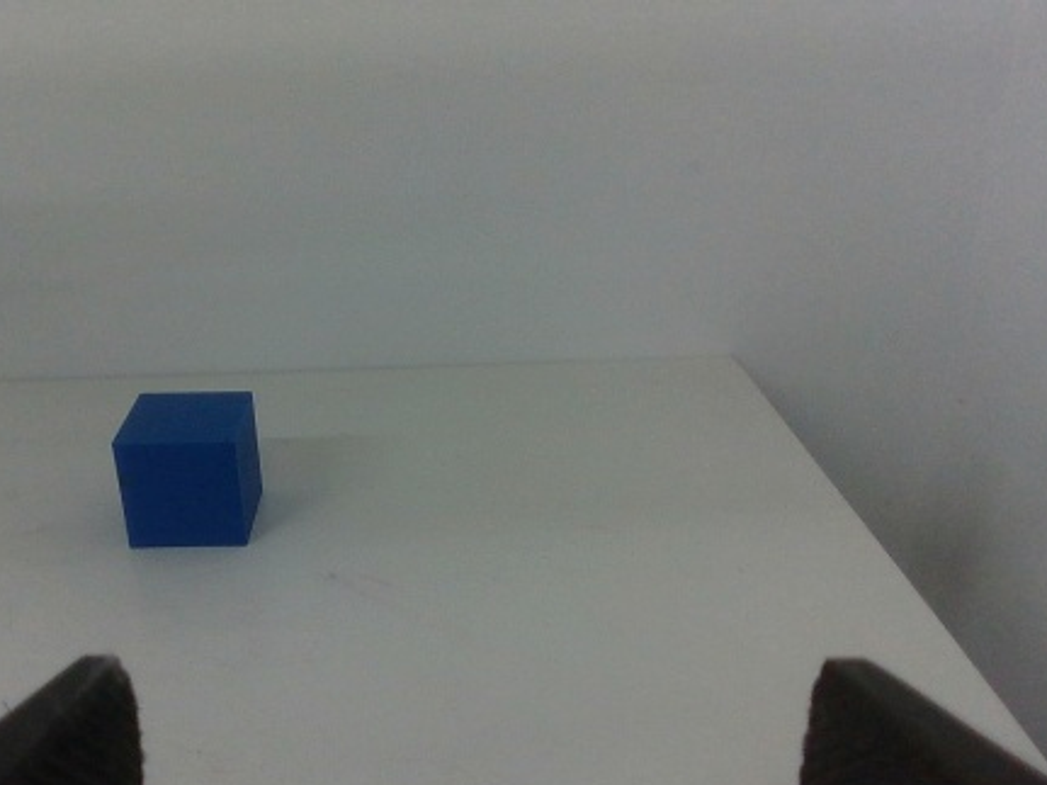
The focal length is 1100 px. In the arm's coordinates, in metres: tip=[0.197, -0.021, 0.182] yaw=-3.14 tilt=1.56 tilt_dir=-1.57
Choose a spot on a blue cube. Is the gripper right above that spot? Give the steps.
Blue cube: at (188, 460)
Spot straight below the gripper: below the image
Gap right in the image ≈ -0.107 m
Gap up in the image ≈ 0.322 m
Image right, in the arm's axes = (cos(yaw), sin(yaw)) = (cos(-3.14), sin(-3.14)) = (-1.000, -0.002)
Image up, in the arm's axes = (-sin(yaw), cos(yaw)) = (0.002, -1.000)
Move = gap right * image right + gap up * image up = -0.107 * (-1.000, -0.002) + 0.322 * (0.002, -1.000) = (0.108, -0.322) m
Target = tip + move = (0.197, -0.021) + (0.108, -0.322) = (0.305, -0.343) m
Distance to move = sqrt(0.108^2 + (-0.322)^2) = 0.340 m
Lined up (within 0.02 m)? 0.340 >= 0.02, so no
